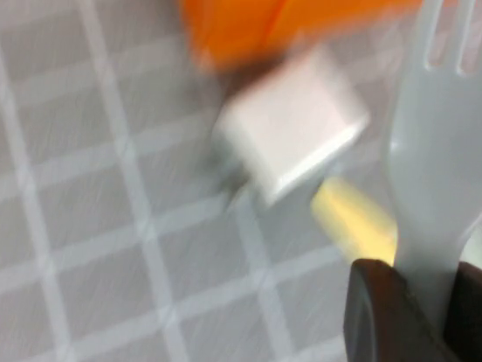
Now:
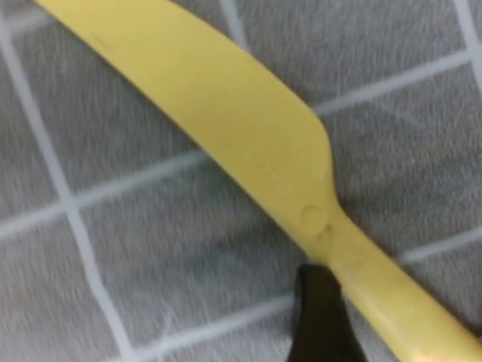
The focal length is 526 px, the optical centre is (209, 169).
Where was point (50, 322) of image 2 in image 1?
out of view
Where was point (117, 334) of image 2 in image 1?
out of view
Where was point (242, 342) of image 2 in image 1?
out of view
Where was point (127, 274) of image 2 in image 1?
out of view
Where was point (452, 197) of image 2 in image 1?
out of view
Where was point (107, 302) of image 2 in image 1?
out of view
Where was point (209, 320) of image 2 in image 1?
out of view
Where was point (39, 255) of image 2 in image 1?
out of view
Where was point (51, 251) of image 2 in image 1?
out of view
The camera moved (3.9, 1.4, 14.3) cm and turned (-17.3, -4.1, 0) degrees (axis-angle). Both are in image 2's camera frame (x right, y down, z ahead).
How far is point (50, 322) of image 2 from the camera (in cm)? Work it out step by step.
Match in image 1: out of view, so can't triangulate
Depth ≈ 12.7 cm
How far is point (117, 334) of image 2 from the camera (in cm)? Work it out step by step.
Match in image 1: out of view, so can't triangulate
Depth ≈ 12.7 cm
